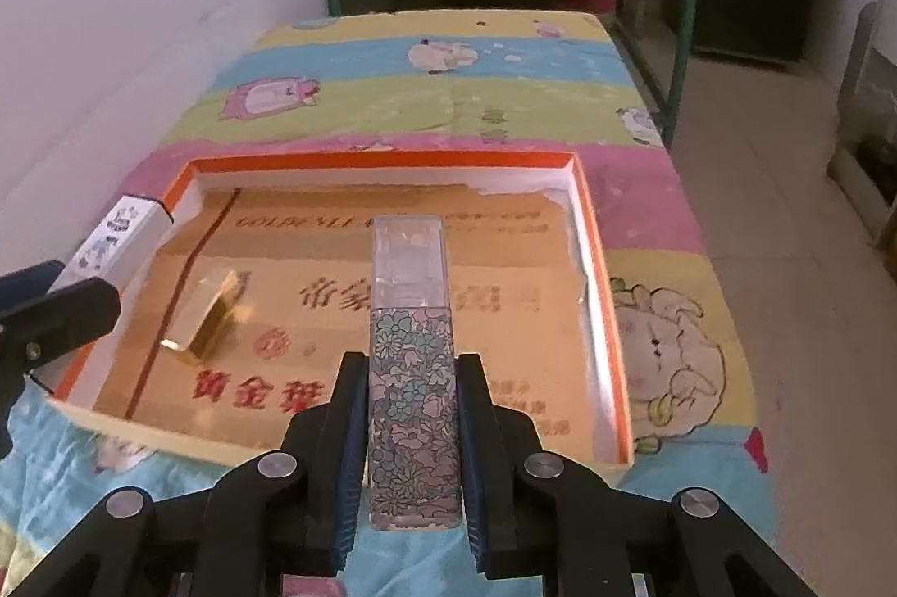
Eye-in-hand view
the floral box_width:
1.9 cm
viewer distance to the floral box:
10.8 cm
